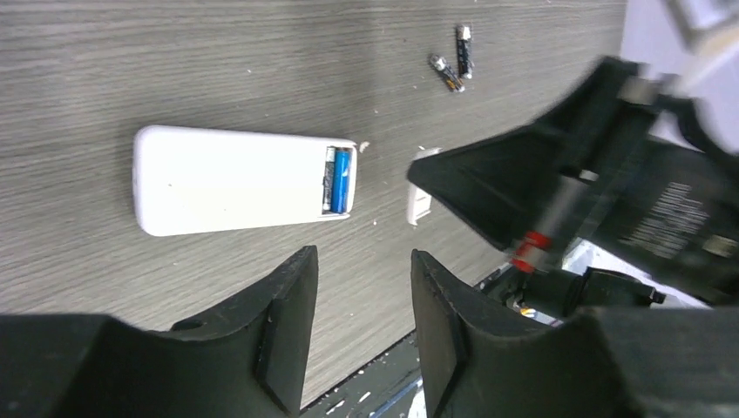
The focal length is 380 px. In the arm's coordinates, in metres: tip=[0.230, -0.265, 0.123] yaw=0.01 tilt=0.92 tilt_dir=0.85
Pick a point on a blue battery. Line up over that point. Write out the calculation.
Blue battery: at (340, 192)
Going straight down, the gripper lands at: (257, 214)
Gap right in the image ≈ 0.062 m
Gap up in the image ≈ 0.005 m
Image right, in the arm's axes = (cos(yaw), sin(yaw)) = (cos(0.01), sin(0.01)) = (1.000, 0.010)
Image up, in the arm's axes = (-sin(yaw), cos(yaw)) = (-0.010, 1.000)
Move = gap right * image right + gap up * image up = 0.062 * (1.000, 0.010) + 0.005 * (-0.010, 1.000) = (0.062, 0.006) m
New position = tip + move = (0.230, -0.265) + (0.062, 0.006) = (0.292, -0.259) m
Distance to move = sqrt(0.062^2 + 0.006^2) = 0.062 m
Lined up already (within 0.02 m)? 0.062 >= 0.02, so no
